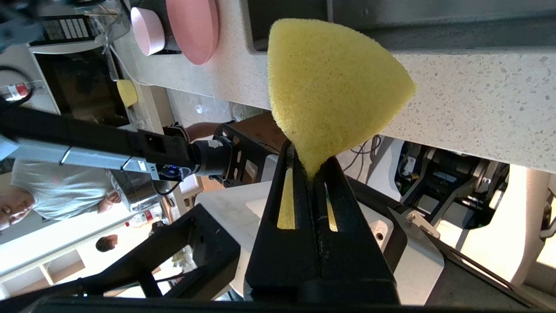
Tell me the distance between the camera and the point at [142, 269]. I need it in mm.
Approx. 311mm
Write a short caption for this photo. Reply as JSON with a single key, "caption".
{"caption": "A black robot gripper pinching a yellow sponge beside a speckled countertop"}
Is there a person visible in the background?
Yes, on the left side.
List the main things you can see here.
Yellow sponge, black gripper, speckled countertop, sink, pink dishes, robot arm, people
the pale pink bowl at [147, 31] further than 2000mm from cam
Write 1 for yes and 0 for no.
0
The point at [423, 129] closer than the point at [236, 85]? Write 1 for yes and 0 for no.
1
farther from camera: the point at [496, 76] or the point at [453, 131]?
The point at [453, 131]
